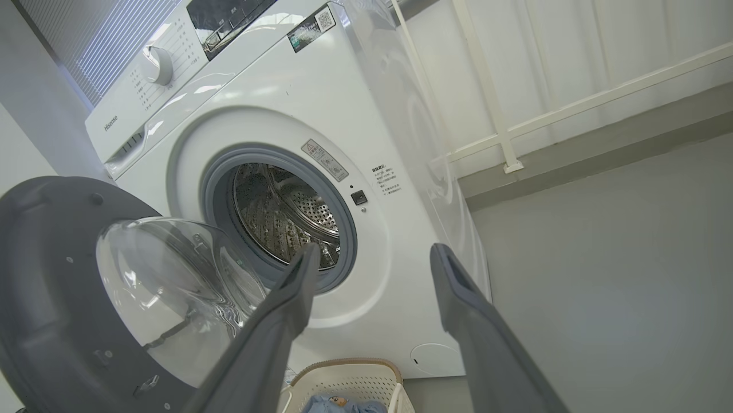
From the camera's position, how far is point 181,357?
0.30 metres

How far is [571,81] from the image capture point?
991 millimetres

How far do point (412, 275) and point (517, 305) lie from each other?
37.9 centimetres

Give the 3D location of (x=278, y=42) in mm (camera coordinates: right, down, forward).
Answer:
(-111, -208, 366)

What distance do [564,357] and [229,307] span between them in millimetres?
605

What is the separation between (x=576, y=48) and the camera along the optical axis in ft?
3.08

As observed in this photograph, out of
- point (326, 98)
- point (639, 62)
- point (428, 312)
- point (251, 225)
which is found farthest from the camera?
point (639, 62)

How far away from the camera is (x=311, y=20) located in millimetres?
344

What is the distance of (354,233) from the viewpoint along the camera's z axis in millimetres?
502

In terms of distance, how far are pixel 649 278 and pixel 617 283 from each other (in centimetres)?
5.9

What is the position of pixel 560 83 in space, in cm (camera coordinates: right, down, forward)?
(70.1, -43.0, 100.3)

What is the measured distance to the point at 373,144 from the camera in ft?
1.29

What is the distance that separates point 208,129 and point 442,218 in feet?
1.38

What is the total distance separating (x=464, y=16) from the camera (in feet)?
3.11

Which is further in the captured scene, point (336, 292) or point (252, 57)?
point (336, 292)

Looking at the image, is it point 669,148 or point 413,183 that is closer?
point 413,183

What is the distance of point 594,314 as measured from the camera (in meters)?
0.58

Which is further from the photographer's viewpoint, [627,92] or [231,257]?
[627,92]

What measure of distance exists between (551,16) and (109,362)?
1.31m

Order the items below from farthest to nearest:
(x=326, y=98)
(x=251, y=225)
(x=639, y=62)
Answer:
1. (x=639, y=62)
2. (x=251, y=225)
3. (x=326, y=98)

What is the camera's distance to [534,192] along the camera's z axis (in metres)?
1.09

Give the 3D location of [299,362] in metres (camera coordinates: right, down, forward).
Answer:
(-0.161, 0.396, 0.714)

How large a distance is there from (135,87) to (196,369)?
465mm
